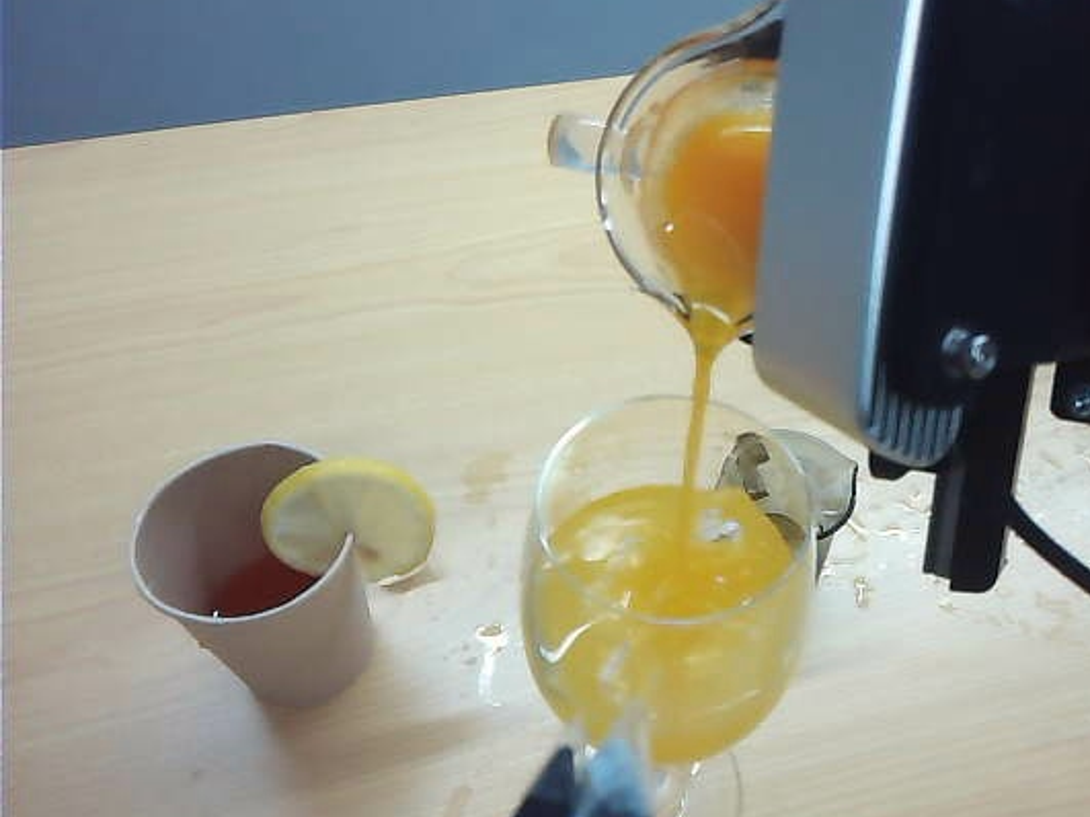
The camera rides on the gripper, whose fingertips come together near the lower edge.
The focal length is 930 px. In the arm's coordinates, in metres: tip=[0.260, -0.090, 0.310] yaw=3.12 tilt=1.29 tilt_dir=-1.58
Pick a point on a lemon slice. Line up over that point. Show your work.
Lemon slice: pixel (335, 497)
Spot straight below the gripper: below the image
Gap right in the image ≈ -0.112 m
Gap up in the image ≈ 0.166 m
Image right, in the arm's axes = (cos(yaw), sin(yaw)) = (cos(3.12), sin(3.12)) = (-1.000, 0.022)
Image up, in the arm's axes = (-sin(yaw), cos(yaw)) = (-0.022, -1.000)
Move = gap right × image right + gap up × image up = -0.112 × (-1.000, 0.022) + 0.166 × (-0.022, -1.000) = (0.108, -0.168) m
Target = tip + move = (0.260, -0.090) + (0.108, -0.168) = (0.368, -0.258) m
Length of the move = √(0.108² + (-0.168)²) = 0.200 m
Lined up before the move (within 0.02 m)? 0.200 ≥ 0.02, so no
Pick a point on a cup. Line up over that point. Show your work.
Cup: pixel (302, 647)
Spot straight below the gripper: below the image
Gap right in the image ≈ -0.127 m
Gap up in the image ≈ 0.136 m
Image right, in the arm's axes = (cos(yaw), sin(yaw)) = (cos(3.12), sin(3.12)) = (-1.000, 0.022)
Image up, in the arm's axes = (-sin(yaw), cos(yaw)) = (-0.022, -1.000)
Move = gap right × image right + gap up × image up = -0.127 × (-1.000, 0.022) + 0.136 × (-0.022, -1.000) = (0.124, -0.139) m
Target = tip + move = (0.260, -0.090) + (0.124, -0.139) = (0.384, -0.229) m
Length of the move = √(0.124² + (-0.139)²) = 0.186 m
Lined up before the move (within 0.02 m)? 0.186 ≥ 0.02, so no
